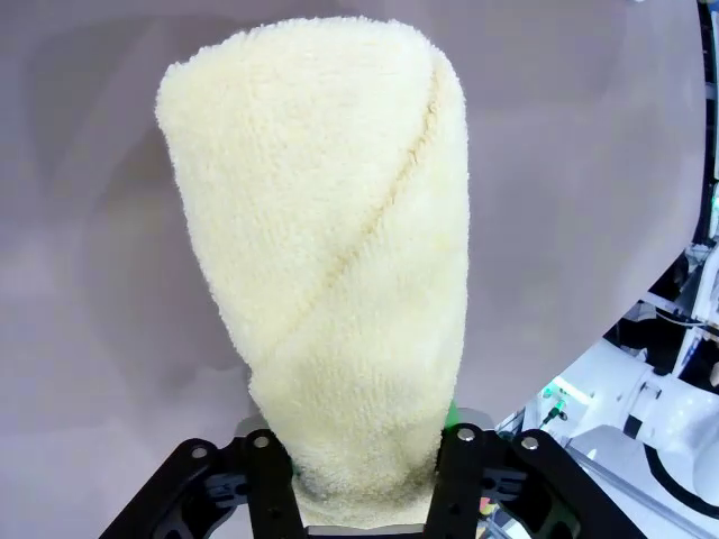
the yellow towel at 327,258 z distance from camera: 7.4 centimetres.
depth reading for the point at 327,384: 8.4 centimetres.
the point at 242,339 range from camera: 8.5 centimetres.
